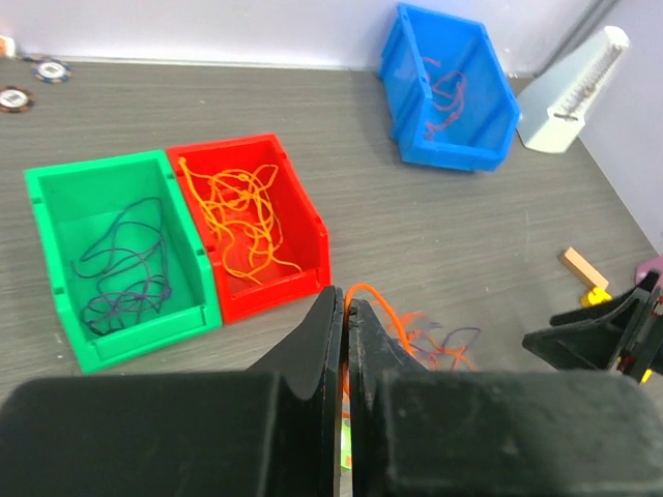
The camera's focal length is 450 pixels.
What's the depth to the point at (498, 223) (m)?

around 0.650 m

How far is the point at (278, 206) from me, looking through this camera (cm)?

around 52.6 cm

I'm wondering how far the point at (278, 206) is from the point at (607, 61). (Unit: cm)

around 54.7 cm

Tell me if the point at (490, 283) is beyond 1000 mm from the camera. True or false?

false

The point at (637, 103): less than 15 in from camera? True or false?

false

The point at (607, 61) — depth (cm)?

around 64.9 cm

